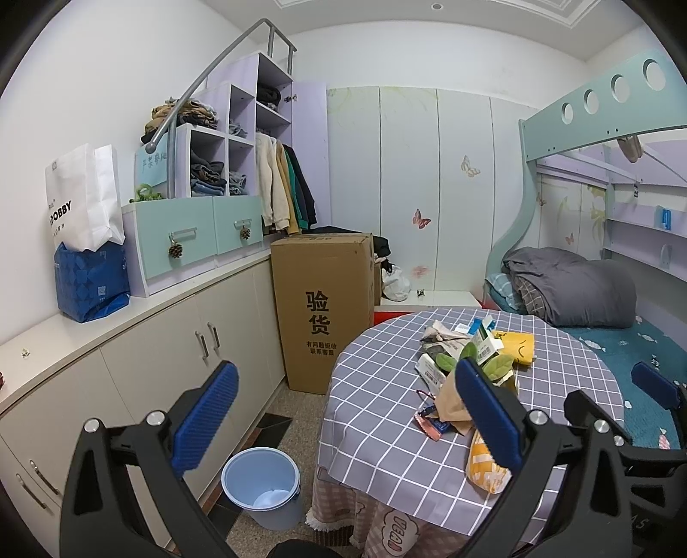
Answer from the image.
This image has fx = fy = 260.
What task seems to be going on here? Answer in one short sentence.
A two-armed robot seems to be getting ready to tidy up the pile of items on the table.
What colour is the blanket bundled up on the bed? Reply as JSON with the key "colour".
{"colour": "grey"}
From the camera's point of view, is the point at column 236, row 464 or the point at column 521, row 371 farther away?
point at column 236, row 464
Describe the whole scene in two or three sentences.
This is a bedroom seen through a wide-angle lens, with dark robot arms with blue pads in the foreground. A table with a checked cloth holds a jumble of small items, and a bed stands behind it on the right. Along the left are low cabinets, shelves of folded and hanging clothes, and a tall cardboard box.
